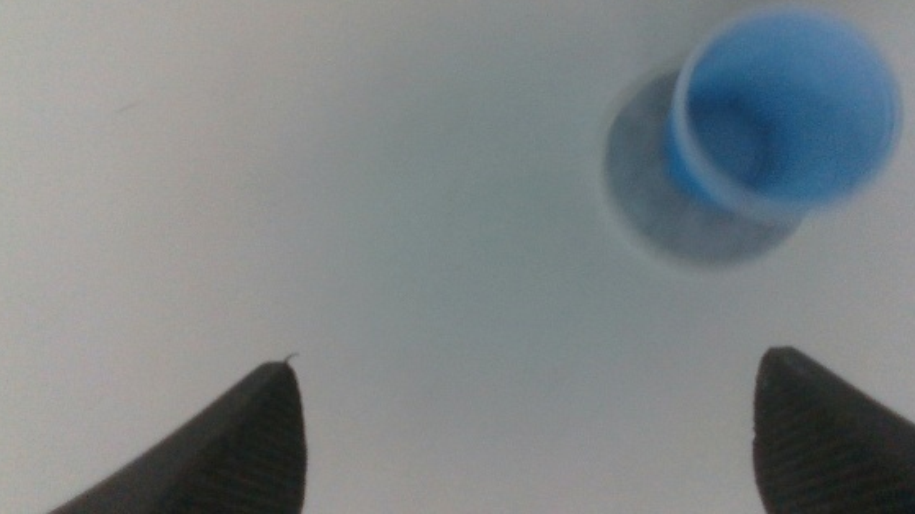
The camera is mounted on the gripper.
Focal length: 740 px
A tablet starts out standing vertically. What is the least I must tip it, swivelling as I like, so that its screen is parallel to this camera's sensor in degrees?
85 deg

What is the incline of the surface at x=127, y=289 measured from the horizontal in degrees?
0 deg

